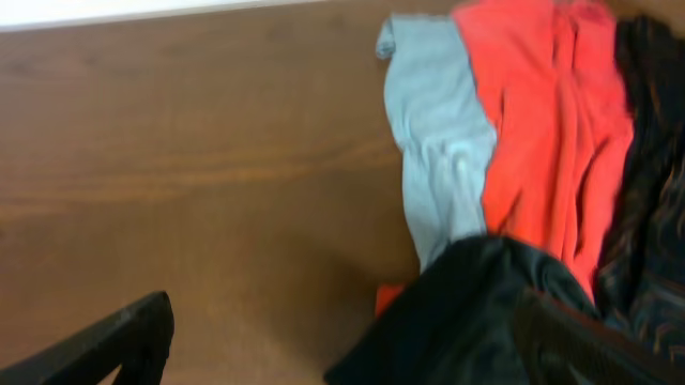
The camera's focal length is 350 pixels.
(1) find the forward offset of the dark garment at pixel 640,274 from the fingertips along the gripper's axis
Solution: 0.134m
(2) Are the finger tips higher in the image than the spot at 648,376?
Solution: yes
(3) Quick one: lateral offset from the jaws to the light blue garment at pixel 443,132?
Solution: right by 0.103m
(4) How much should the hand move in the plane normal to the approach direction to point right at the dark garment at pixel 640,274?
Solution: right by 0.220m / down by 0.089m
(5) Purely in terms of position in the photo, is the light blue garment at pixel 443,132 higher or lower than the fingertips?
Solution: higher
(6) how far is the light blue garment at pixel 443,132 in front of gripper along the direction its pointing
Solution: 0.270m
